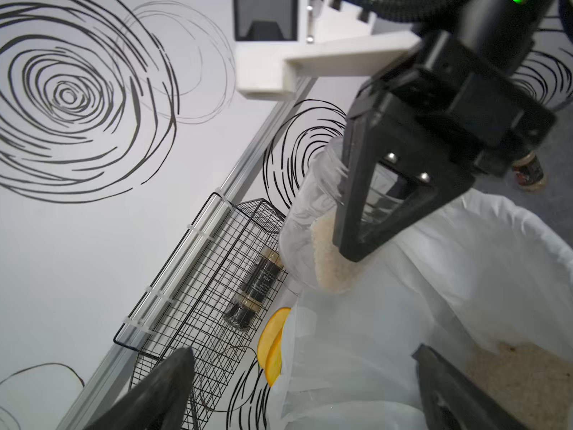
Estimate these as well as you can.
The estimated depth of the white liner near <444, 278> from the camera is 261 mm.
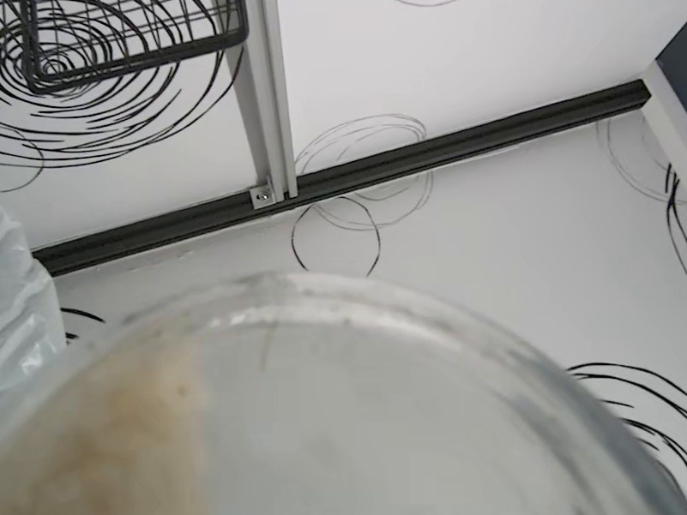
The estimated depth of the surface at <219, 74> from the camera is 528 mm.
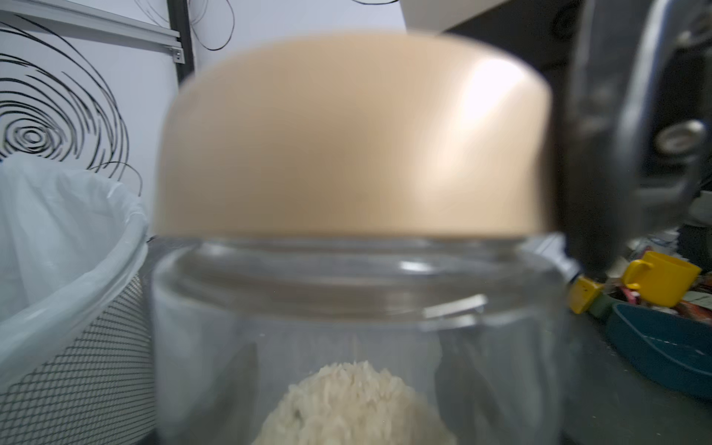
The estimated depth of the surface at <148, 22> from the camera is 532 mm.
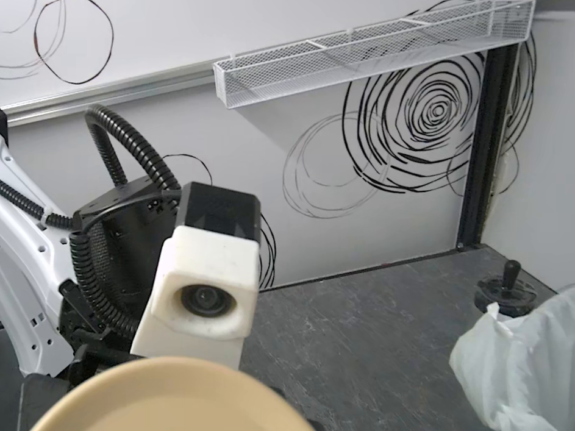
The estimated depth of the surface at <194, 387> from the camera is 84 mm.
